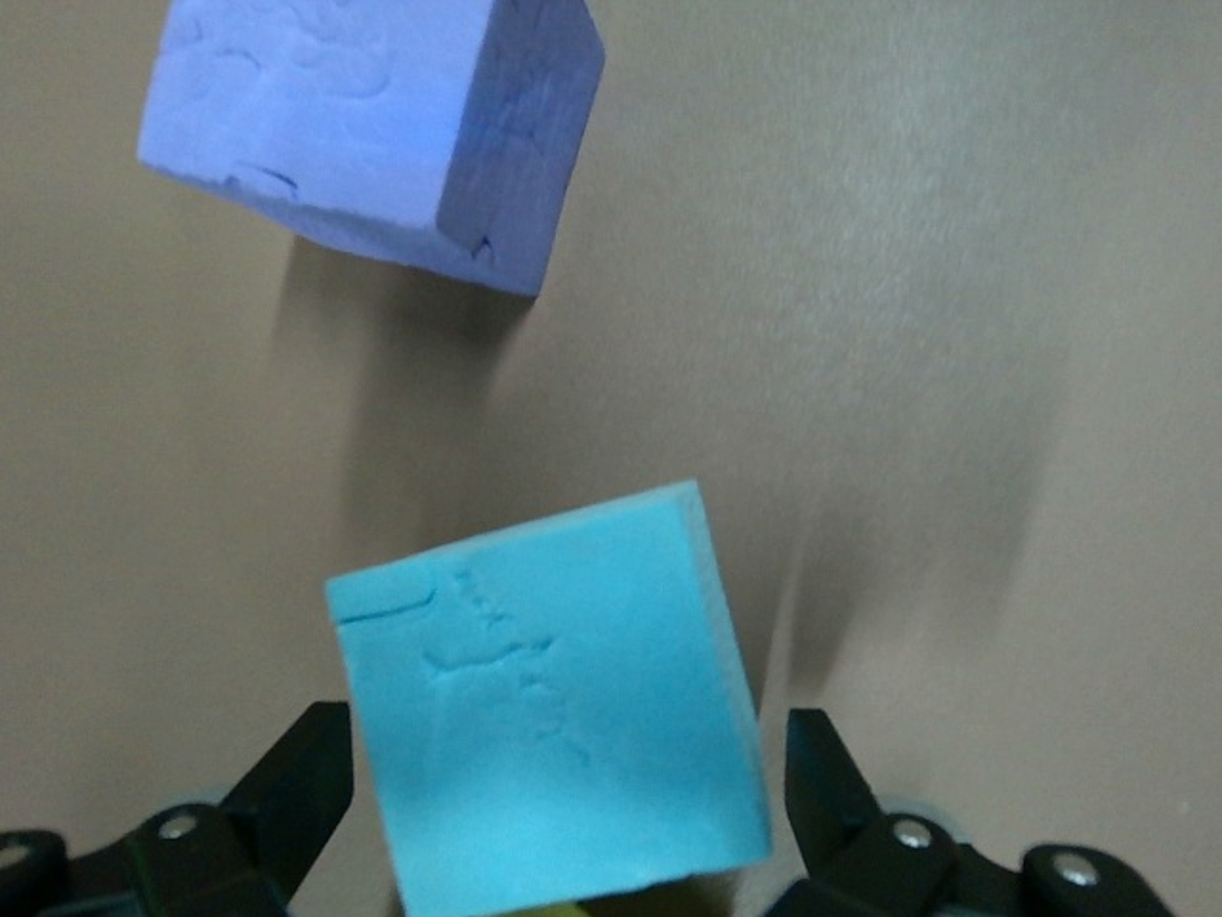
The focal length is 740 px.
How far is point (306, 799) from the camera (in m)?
0.129
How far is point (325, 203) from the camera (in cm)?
12.1
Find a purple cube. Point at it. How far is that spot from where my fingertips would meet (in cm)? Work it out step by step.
Where the fingertips would meet: at (570, 746), depth ≈ 16.4 cm
Purple cube: at (375, 125), depth ≈ 12.0 cm
Ahead = object depth - fingertip depth = 12.0 - 16.4 = -4.4 cm
Right of the fingertips ≈ -2.9 cm
Down from the fingertips ≈ -11.8 cm
Distance = √(ahead² + right² + down²) = √((-4.4)² + (-2.9)² + (-11.8)²) = 12.9 cm
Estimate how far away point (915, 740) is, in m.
0.164
